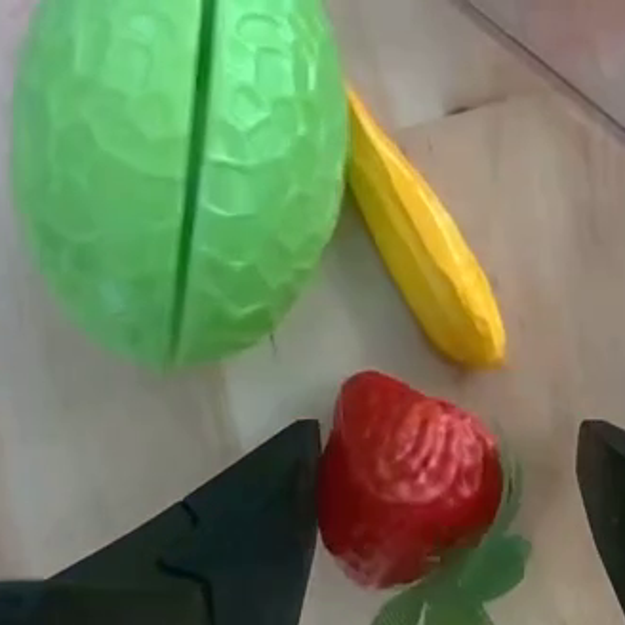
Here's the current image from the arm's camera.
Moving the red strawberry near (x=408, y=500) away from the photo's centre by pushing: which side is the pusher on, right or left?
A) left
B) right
A
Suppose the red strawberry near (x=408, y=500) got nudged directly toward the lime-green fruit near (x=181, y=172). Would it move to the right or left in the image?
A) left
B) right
A
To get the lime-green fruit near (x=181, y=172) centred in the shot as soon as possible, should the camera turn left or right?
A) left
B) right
A
